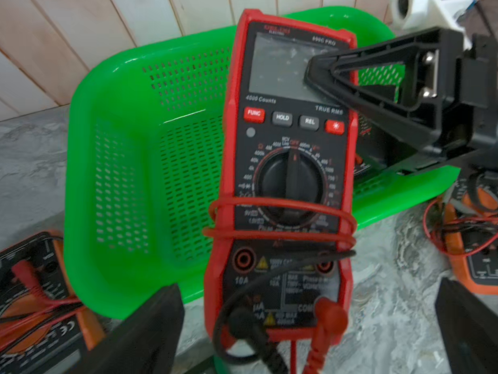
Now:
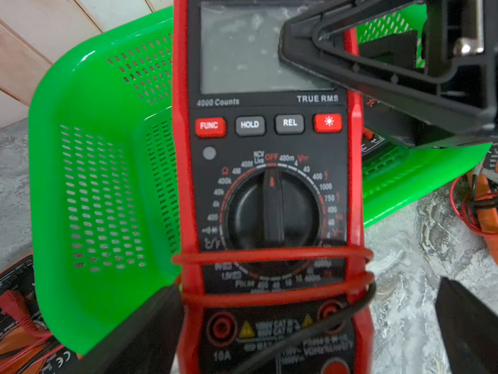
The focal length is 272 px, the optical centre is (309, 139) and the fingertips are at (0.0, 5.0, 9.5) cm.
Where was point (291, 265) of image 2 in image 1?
[300, 219]
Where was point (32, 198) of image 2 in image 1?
[68, 175]
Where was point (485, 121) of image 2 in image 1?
[434, 141]
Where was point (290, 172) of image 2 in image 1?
[306, 155]
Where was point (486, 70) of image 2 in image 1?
[437, 107]
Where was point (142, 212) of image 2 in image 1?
[150, 206]
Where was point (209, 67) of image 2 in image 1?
[257, 75]
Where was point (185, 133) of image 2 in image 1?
[235, 116]
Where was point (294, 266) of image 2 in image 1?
[302, 220]
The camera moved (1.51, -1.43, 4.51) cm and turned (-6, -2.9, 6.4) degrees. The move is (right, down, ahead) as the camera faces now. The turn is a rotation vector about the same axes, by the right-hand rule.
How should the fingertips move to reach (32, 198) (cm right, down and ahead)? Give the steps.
In image 1: (68, 175)
Lens distortion: small
With the camera's turn undone = (68, 175) rotated by (6, 2.9, -6.4) degrees = (98, 170)
Shift in x = 98 − 32 = 66 px
Pixels from centre = 98 − 309 = -211 px
Depth = (focal length × move right − pixels from centre × move ahead) ÷ shift = (272 × 1.51 − (-211) × 4.51) ÷ 66 = (410.72 − (-951.61)) ÷ 66 = 1362.33 ÷ 66 = 20.6 cm
Right of the camera ≈ -21.0 cm
Down from the camera ≈ 4.2 cm
From the fingertips = (right, down, depth) − fingertips = (-21.0, 4.2, 20.6) − (0.0, 5.0, 9.5) = (-21.0, -0.8, 11.1) cm
Would the fingertips close on that exact spot? no
